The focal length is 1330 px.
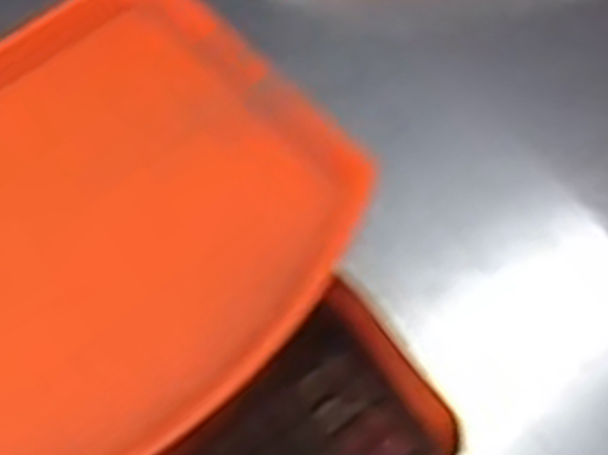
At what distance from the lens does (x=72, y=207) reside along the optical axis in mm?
597

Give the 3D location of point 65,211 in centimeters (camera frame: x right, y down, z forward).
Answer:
(-10.7, -0.7, 59.8)

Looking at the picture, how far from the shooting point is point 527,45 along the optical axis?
81.3 cm

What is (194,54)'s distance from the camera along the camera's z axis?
63.8 cm

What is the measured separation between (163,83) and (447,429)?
211mm

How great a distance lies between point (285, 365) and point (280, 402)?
17 millimetres

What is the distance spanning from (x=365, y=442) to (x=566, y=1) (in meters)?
0.320

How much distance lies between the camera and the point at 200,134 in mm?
609

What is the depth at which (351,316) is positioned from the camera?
0.602 metres

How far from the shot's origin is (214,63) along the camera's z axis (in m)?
0.635

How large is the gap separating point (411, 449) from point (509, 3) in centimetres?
31.6

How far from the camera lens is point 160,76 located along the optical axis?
637 millimetres

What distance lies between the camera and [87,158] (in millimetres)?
620

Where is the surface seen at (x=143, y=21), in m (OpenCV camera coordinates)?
(-0.079, -0.102, 0.651)

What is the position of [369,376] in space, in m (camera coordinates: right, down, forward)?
(0.030, 0.067, 0.605)

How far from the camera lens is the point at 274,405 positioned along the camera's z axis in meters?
0.594
